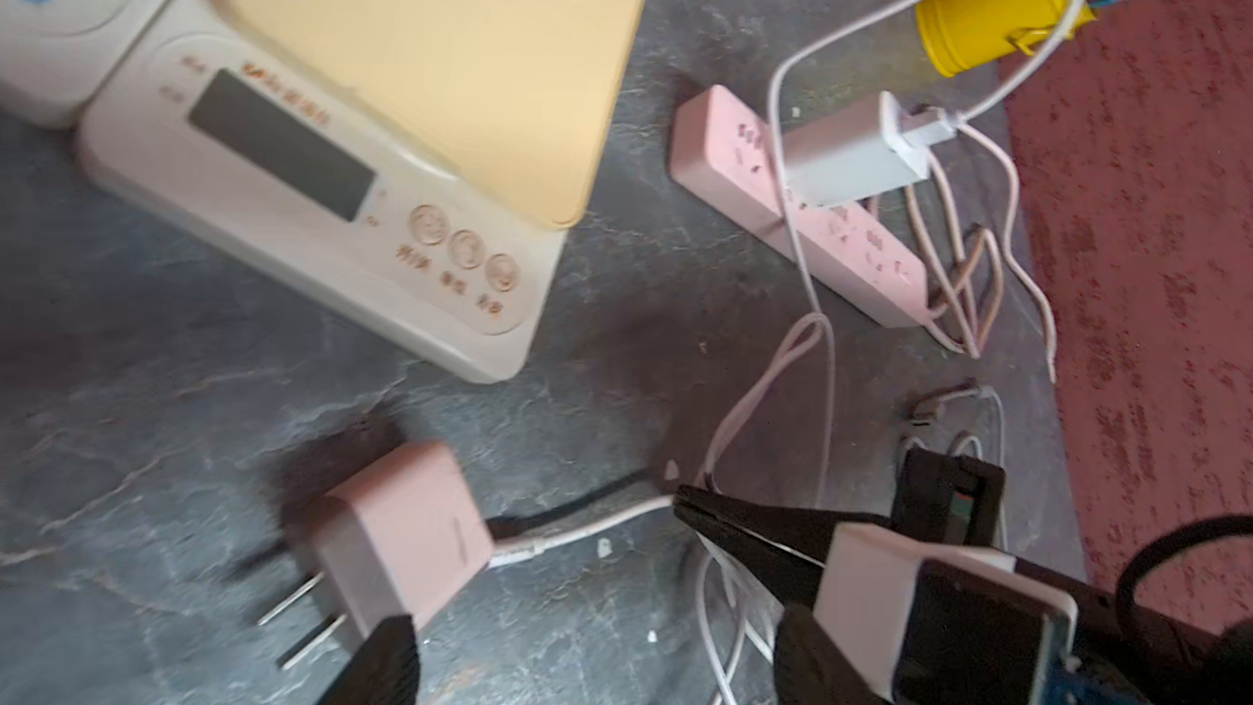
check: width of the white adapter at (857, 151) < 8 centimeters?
Yes
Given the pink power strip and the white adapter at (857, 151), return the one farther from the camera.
The pink power strip is further.
